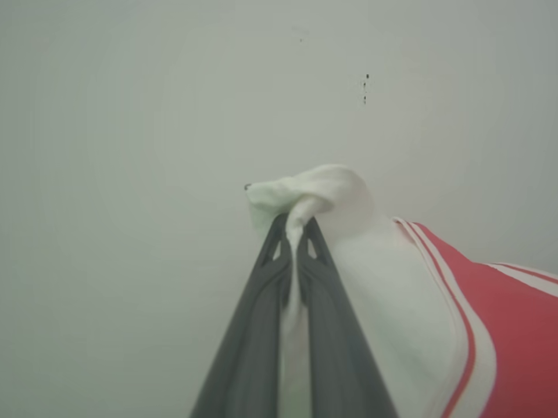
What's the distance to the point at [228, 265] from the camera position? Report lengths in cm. About 40 cm.
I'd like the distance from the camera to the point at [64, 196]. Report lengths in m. About 0.38 m from the camera.
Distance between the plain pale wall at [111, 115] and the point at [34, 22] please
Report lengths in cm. My estimate is 19 cm.
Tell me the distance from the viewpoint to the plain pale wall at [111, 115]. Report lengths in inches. 15 in or so.
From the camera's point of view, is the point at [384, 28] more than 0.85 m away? no
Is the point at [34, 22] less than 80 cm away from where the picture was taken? yes
